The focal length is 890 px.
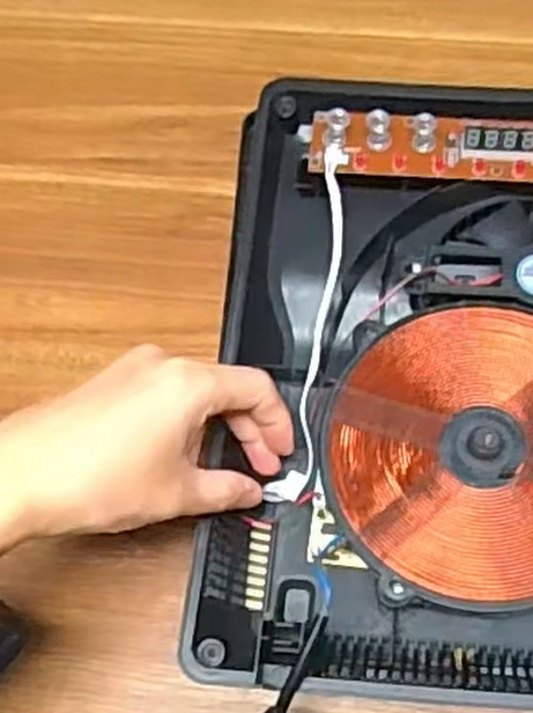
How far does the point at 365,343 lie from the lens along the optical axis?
0.465 meters

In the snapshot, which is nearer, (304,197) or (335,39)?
(304,197)

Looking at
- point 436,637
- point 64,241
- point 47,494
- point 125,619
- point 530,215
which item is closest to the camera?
point 47,494

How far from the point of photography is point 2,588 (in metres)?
0.475

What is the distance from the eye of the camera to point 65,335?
55.4 cm

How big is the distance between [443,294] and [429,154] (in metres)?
0.083

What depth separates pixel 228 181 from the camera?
0.585 m

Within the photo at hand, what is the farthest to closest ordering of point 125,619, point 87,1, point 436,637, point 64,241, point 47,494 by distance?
point 87,1
point 64,241
point 125,619
point 436,637
point 47,494

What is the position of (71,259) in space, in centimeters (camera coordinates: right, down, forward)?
(-11.9, -5.7, 57.4)

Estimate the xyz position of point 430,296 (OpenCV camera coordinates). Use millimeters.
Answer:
(90, -32, 488)

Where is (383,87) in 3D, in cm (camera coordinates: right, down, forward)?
(6.9, -15.4, 54.0)

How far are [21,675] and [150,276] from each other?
24.6 cm

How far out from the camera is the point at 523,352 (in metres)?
0.450

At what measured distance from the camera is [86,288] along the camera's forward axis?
566 mm

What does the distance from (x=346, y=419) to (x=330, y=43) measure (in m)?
0.300

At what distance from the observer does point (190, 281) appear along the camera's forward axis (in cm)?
55.9

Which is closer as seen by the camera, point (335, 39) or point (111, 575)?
point (111, 575)

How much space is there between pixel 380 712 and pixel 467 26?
1.488 feet

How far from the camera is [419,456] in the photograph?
43.3cm

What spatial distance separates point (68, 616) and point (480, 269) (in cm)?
29.0

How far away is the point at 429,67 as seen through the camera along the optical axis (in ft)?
2.010

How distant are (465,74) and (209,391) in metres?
0.333

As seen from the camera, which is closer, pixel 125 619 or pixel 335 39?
pixel 125 619
